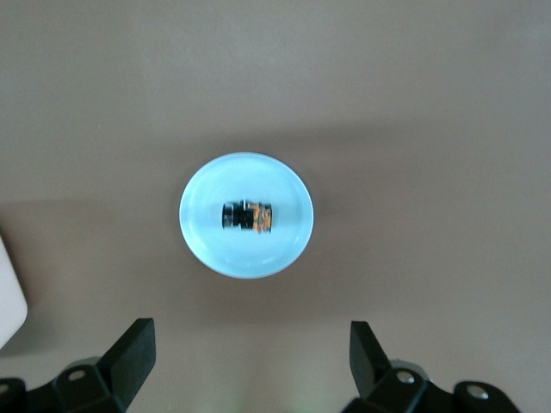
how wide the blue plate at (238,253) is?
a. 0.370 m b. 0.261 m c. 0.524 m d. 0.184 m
d
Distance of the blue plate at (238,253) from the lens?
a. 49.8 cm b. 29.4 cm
a
